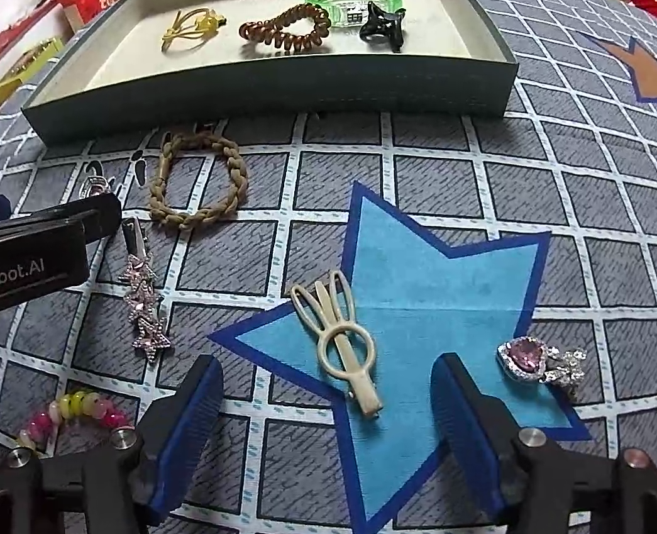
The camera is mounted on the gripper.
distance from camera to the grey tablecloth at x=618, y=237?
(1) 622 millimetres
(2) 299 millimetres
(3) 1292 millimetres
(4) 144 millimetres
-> (4)
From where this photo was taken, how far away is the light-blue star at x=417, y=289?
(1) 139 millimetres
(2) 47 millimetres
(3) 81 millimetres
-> (1)
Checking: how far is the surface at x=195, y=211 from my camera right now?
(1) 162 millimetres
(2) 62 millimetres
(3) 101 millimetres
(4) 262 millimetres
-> (1)
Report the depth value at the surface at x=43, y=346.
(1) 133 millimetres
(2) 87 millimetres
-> (1)
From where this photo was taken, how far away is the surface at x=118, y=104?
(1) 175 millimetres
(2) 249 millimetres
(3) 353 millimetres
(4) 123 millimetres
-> (1)
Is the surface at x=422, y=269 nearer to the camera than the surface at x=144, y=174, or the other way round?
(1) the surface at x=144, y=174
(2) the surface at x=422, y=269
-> (2)
